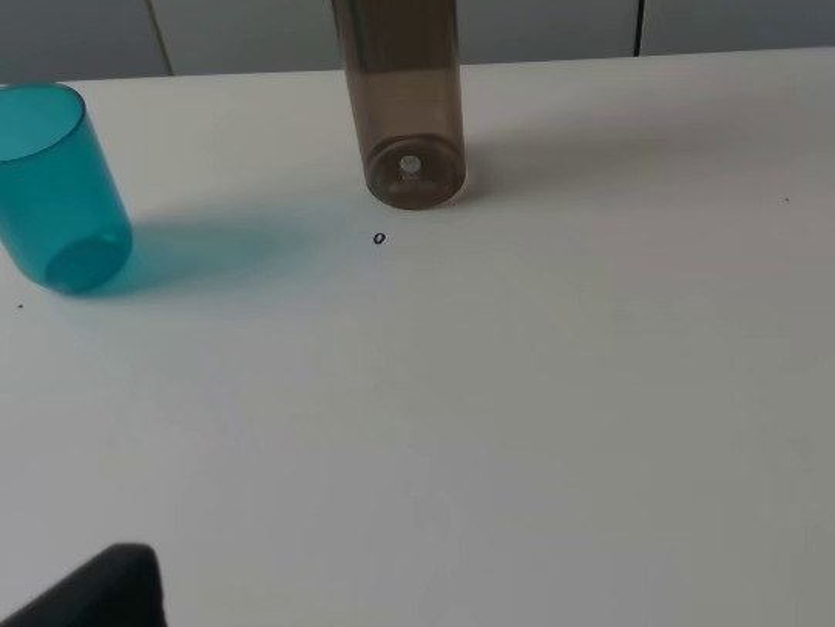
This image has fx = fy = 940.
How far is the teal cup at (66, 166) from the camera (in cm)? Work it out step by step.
Real size ≈ 10.8 cm
Edge pixels: (66, 87), (66, 292)
Size in pixels = 292 - 87 = 205 px
Distance from the camera = focal length · real size / size in pixels = 940 · 10.8 / 205 = 49.5 cm
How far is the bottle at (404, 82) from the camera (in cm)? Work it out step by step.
Real size ≈ 6.0 cm
Edge pixels: (348, 86), (459, 79)
Size in pixels = √((459 - 348)² + (86 - 79)²) = 111 px
Distance from the camera = focal length · real size / size in pixels = 940 · 6.0 / 111 = 50.8 cm
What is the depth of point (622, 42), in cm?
80.9
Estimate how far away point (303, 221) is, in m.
0.553
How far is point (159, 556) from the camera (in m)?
0.410
